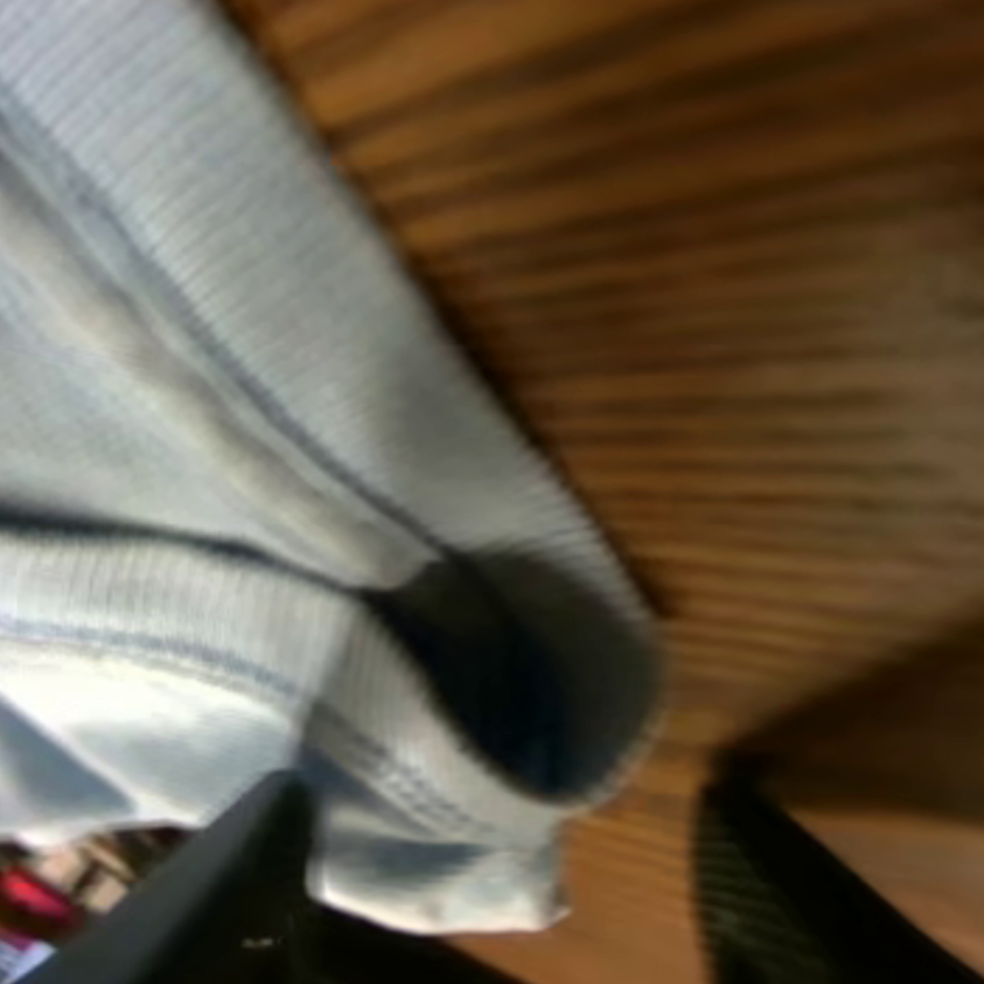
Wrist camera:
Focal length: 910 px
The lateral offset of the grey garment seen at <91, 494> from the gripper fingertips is 0.032m to the left.
